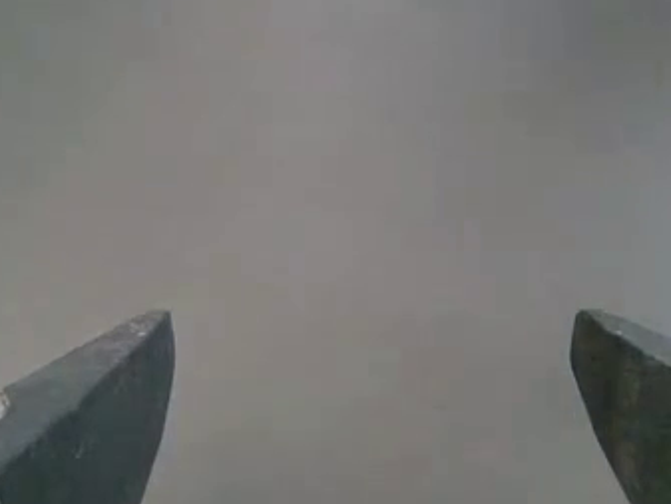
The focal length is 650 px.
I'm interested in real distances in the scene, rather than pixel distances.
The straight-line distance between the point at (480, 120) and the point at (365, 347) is 11.0 cm.
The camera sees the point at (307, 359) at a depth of 22.8 cm.
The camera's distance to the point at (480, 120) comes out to 27.2 cm.
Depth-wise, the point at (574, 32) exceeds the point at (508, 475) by 7.1 cm.
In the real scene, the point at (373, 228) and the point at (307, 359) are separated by 5.7 cm, point to point.
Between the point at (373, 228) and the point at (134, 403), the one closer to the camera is the point at (134, 403).
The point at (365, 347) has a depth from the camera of 23.3 cm.
